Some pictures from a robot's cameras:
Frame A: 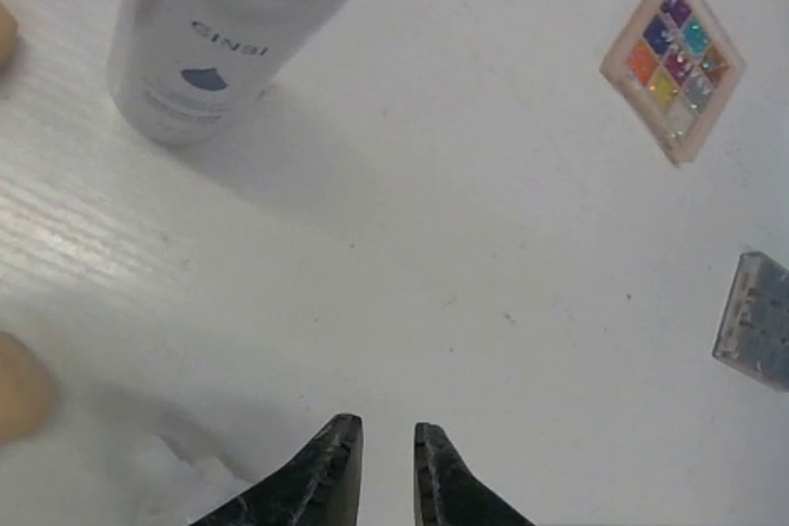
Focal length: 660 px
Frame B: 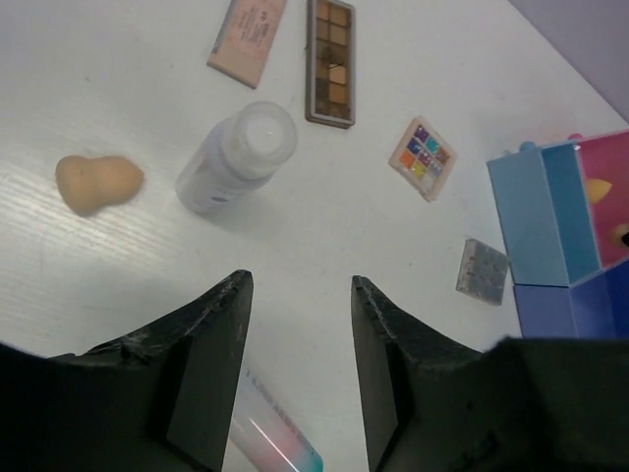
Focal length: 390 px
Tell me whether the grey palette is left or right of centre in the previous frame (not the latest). right
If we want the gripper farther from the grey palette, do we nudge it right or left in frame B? left
